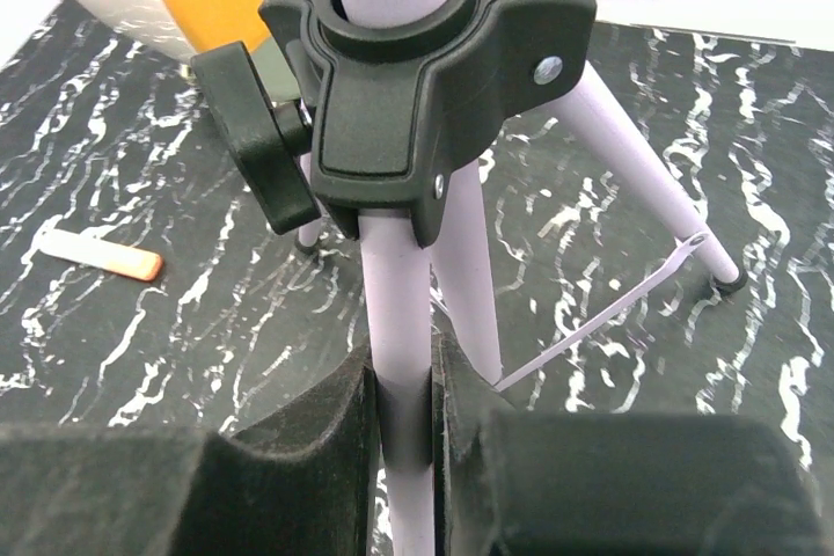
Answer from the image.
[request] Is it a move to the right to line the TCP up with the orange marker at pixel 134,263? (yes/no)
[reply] No.
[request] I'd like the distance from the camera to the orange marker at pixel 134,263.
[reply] Roughly 0.404 m.
